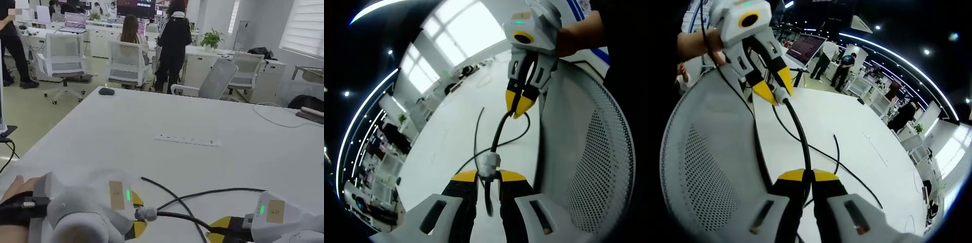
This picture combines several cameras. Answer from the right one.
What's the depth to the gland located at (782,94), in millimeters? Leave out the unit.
140
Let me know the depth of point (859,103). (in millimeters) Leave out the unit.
1029
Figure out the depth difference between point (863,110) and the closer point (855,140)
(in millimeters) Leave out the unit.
396
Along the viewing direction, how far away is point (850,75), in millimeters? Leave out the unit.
3307
